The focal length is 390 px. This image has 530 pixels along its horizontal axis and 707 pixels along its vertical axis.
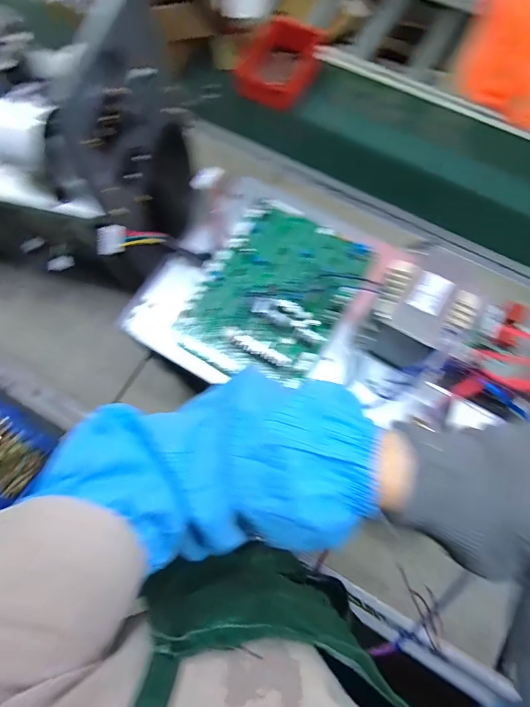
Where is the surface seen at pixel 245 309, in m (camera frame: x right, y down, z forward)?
(-0.022, -0.049, 0.437)

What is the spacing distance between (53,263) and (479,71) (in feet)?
1.957

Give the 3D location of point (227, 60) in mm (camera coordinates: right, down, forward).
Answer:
(-81, -633, 839)

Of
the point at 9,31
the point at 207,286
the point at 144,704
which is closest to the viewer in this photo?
the point at 144,704

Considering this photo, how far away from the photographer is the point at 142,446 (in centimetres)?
23.3

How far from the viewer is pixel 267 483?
0.217m

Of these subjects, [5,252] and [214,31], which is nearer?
[5,252]

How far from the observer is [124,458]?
0.229 metres

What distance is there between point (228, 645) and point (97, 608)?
0.227 feet

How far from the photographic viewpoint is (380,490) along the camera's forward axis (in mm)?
215

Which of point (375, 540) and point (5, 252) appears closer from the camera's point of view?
point (375, 540)

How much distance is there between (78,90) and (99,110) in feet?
0.101

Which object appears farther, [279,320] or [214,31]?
[214,31]

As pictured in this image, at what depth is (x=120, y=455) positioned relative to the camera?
0.229 metres

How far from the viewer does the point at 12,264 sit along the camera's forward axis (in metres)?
0.702

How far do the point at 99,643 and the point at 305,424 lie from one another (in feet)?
0.482

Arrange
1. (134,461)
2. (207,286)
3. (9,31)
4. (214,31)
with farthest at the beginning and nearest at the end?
(214,31) → (9,31) → (207,286) → (134,461)

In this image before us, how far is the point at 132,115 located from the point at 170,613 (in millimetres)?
517

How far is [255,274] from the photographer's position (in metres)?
0.448

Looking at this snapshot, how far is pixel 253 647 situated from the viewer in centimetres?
20.5

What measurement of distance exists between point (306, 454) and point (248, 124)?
81.1 centimetres

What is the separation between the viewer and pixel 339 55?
85.2 cm

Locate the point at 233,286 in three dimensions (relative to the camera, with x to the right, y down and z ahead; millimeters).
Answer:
(-36, -76, 443)
